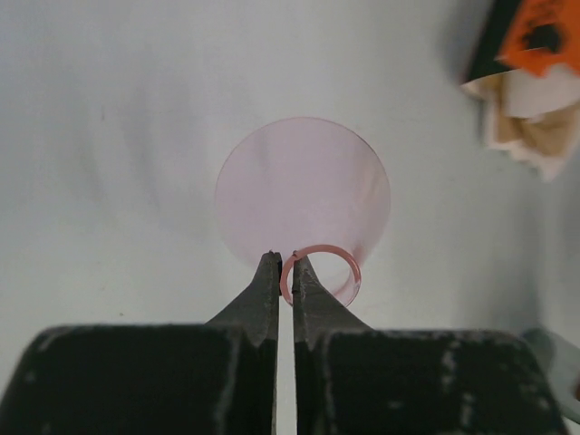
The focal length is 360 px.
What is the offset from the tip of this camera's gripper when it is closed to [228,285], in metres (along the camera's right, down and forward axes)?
(-0.057, 0.043, 0.176)

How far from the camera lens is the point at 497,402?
3.0cm

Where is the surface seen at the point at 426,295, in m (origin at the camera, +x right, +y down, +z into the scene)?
(0.146, 0.083, 0.386)

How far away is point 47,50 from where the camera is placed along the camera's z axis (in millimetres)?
265

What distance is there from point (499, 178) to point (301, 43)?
0.855 ft

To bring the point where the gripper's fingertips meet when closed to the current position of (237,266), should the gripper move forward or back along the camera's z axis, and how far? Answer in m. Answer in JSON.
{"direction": "forward", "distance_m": 0.176}

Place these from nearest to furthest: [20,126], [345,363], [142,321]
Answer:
[345,363] < [20,126] < [142,321]

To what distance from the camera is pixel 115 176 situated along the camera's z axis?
0.29m

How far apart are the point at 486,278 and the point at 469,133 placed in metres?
0.17

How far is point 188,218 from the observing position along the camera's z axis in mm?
308

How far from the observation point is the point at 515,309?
1.392 feet

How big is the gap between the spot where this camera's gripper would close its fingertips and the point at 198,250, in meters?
0.18

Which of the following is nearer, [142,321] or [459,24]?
[142,321]

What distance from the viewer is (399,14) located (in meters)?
0.33

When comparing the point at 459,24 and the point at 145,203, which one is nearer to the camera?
the point at 145,203

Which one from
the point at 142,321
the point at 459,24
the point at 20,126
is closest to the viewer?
the point at 20,126

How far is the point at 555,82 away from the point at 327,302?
358 mm

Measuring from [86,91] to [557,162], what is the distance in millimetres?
482

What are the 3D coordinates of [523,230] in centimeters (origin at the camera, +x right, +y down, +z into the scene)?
(26.9, 1.2, 41.0)

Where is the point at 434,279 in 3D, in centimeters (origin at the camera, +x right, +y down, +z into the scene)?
(15.5, 6.5, 38.6)

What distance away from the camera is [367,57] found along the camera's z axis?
1.085 feet

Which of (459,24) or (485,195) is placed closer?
(459,24)

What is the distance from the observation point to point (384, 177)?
35.4cm

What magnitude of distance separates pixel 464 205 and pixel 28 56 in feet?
1.36

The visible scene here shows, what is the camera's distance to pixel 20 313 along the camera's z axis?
11.13 inches

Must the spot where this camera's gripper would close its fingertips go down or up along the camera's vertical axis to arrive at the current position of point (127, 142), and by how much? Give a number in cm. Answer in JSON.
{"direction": "up", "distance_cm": 8.1}

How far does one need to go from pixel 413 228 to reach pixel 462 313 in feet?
0.41
